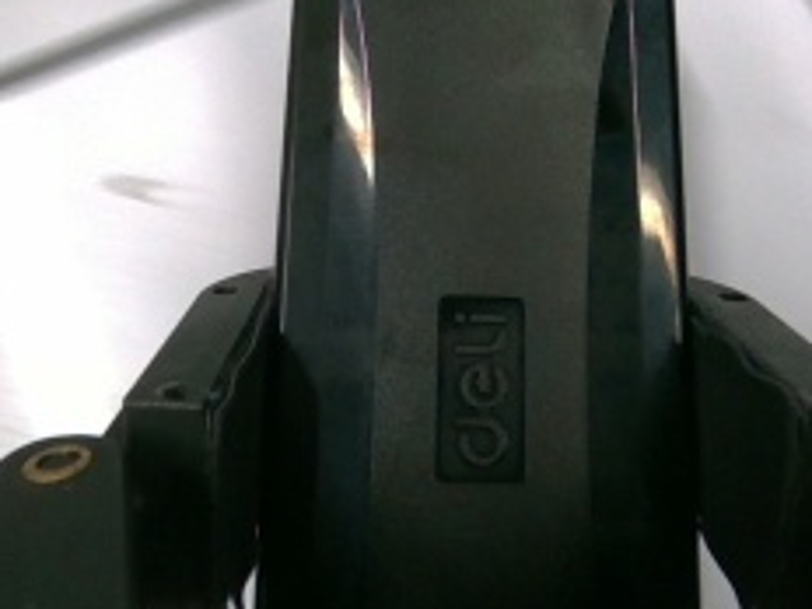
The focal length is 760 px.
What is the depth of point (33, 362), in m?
0.114
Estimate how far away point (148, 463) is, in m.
0.063
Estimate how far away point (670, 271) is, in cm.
8.0
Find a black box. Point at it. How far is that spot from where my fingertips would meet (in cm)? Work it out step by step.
Where the fingertips would meet: at (450, 327), depth ~ 11.2 cm
Black box: at (474, 288), depth ~ 8.0 cm
Forward = object depth - fingertip depth = 8.0 - 11.2 = -3.2 cm
Right of the fingertips ~ 0.0 cm
Down from the fingertips ~ -0.6 cm
Distance = sqrt(forward**2 + right**2 + down**2) = sqrt((-3.2)**2 + 0.0**2 + (-0.6)**2) = 3.3 cm
